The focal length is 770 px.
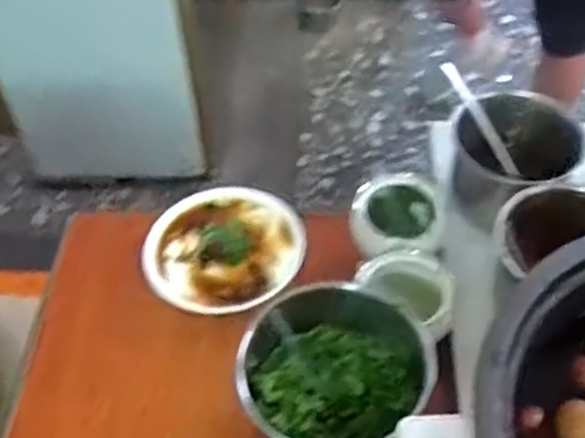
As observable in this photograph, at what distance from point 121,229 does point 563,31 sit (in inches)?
40.06

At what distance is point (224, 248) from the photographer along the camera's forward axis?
876 millimetres

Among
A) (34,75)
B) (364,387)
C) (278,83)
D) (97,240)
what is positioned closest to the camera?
(364,387)

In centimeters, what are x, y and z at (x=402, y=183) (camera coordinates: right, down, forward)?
(13.2, -4.2, 91.9)

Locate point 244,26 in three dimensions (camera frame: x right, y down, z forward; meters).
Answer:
(-0.142, -0.580, 2.334)

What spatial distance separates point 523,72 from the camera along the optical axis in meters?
2.331

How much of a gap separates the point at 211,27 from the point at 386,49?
51.4 cm

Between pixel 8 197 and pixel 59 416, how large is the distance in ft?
4.120

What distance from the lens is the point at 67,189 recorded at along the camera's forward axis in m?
1.961

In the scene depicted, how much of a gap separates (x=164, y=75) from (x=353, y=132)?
1.765 ft

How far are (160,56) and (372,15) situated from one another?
2.362 ft

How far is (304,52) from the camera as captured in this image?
2.307 meters

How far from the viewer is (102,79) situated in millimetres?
1838

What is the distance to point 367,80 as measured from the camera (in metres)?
2.212

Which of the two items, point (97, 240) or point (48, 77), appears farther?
point (48, 77)

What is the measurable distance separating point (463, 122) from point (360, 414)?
36.9 centimetres

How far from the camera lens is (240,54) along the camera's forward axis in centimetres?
231.2

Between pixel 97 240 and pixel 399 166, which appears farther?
pixel 399 166

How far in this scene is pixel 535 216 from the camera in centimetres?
79.2

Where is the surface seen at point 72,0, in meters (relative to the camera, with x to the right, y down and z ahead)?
(-0.494, -0.493, 1.771)

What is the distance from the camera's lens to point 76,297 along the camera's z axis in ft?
2.870

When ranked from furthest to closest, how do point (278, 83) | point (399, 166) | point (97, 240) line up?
1. point (278, 83)
2. point (399, 166)
3. point (97, 240)
